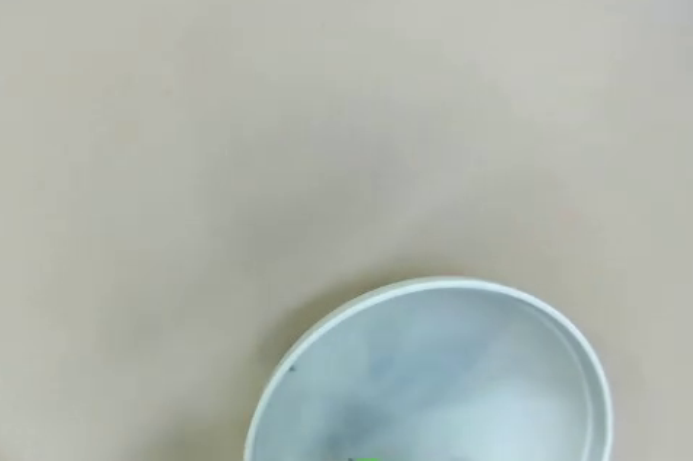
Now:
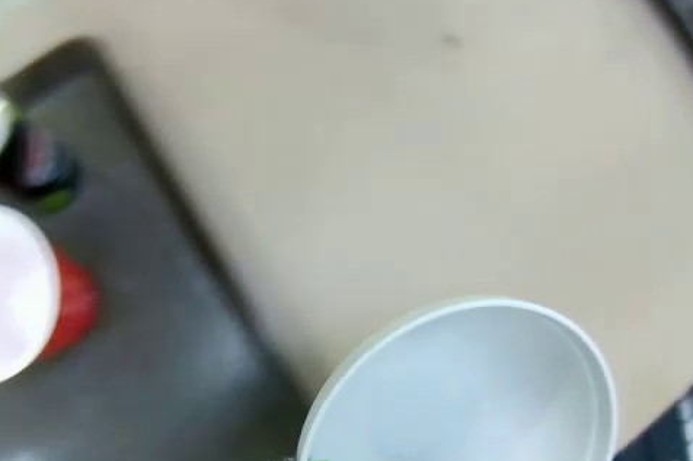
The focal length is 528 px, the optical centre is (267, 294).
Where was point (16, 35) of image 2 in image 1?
out of view
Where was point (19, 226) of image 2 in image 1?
out of view
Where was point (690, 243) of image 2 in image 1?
out of view
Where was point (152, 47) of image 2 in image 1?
out of view
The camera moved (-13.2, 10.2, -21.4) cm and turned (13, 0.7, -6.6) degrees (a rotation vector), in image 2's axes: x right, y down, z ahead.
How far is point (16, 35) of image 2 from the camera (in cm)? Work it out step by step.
In image 1: out of view, so can't triangulate
Depth by eye: about 37.4 cm
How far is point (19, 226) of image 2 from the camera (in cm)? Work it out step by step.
In image 1: out of view, so can't triangulate
Depth by eye: about 25.5 cm
